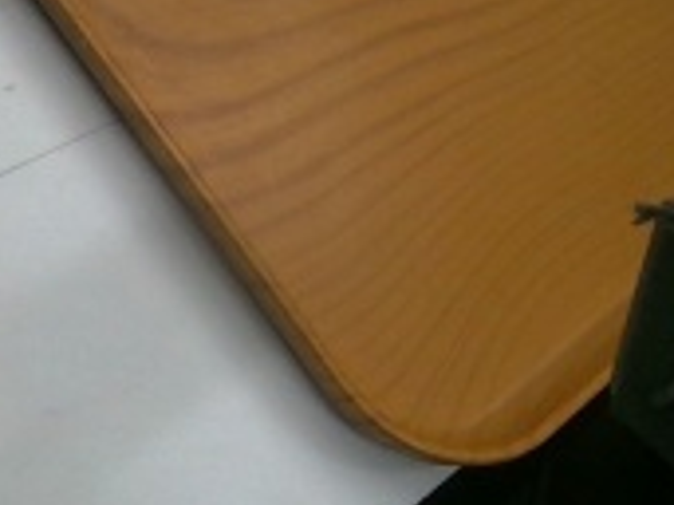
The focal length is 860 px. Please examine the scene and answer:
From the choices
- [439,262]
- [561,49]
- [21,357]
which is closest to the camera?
[21,357]

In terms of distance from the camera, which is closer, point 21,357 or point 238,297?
point 21,357

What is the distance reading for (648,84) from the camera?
274 mm

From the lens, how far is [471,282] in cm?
21.4

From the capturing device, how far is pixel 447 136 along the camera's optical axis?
23.1 centimetres

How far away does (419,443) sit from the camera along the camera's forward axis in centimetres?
18.0

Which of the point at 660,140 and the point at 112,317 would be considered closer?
the point at 112,317

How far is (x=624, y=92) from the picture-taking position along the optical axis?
268 mm

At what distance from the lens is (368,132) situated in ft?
0.72

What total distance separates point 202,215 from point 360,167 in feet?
0.15

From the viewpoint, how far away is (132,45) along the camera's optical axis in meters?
0.20

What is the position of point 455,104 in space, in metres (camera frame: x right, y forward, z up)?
(0.029, 0.237, 0.038)

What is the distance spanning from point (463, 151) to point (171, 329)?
0.309 feet

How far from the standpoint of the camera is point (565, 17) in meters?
0.27

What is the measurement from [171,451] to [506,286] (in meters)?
0.09

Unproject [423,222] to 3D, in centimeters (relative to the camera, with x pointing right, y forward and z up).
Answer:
(1.9, 21.6, 0.7)

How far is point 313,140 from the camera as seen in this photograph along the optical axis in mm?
211

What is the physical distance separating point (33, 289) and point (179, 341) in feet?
0.11

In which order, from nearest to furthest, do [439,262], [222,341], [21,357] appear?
[21,357] < [222,341] < [439,262]

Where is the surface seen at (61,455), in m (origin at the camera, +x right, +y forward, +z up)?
(-0.052, 0.154, -0.039)

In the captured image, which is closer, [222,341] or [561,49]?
[222,341]

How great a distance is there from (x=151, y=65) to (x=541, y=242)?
106 mm

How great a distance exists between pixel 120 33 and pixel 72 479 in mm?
105
